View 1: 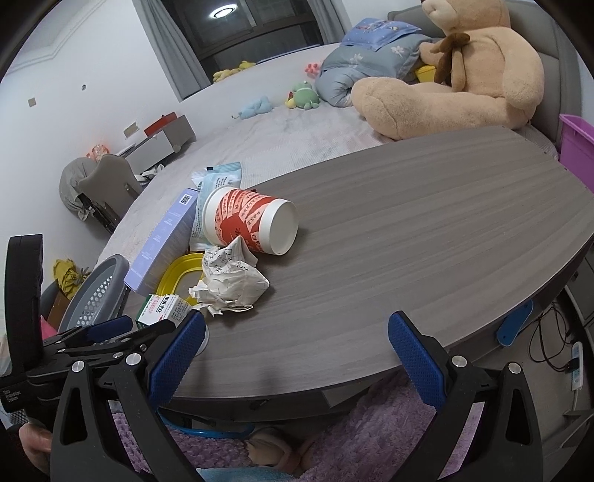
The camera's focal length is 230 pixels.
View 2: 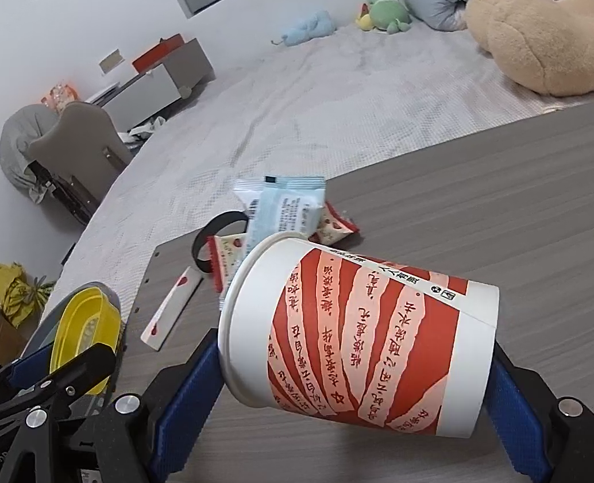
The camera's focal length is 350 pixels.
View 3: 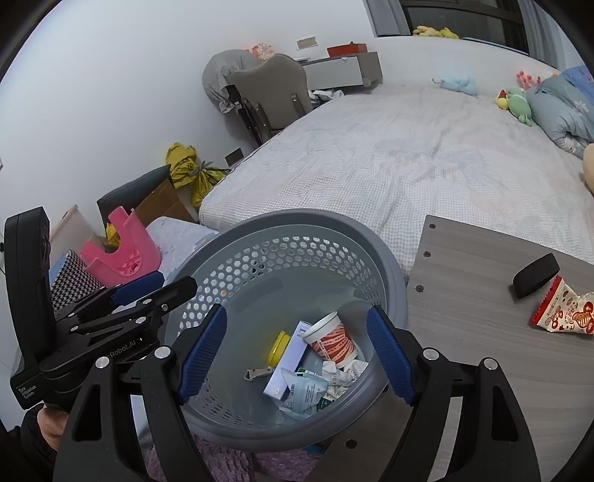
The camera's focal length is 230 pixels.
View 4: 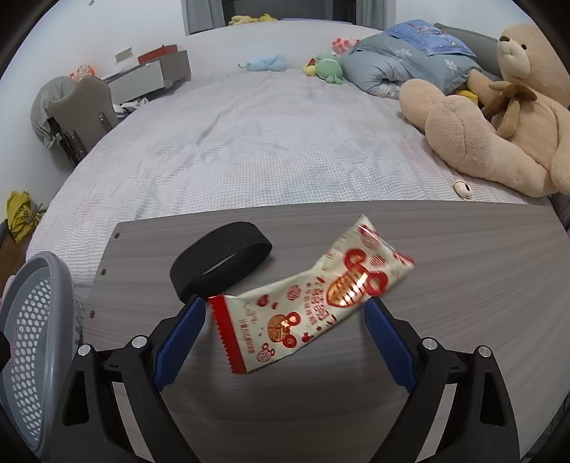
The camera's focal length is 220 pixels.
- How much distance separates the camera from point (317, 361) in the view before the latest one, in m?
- Roughly 0.370 m.
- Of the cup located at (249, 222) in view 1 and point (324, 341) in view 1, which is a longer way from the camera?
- It would be the cup located at (249, 222) in view 1.
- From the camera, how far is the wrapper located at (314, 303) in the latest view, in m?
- 0.119 m, roughly.
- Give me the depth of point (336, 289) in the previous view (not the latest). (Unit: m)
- It's roughly 0.322 m from the lens.
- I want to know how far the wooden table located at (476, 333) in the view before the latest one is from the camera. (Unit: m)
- The depth is 0.136 m.
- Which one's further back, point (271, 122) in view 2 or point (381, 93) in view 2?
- Looks like point (271, 122) in view 2.
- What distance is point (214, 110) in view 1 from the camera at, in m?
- That's 1.462 m.
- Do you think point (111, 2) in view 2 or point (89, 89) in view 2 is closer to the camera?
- Point (111, 2) in view 2, it seems.
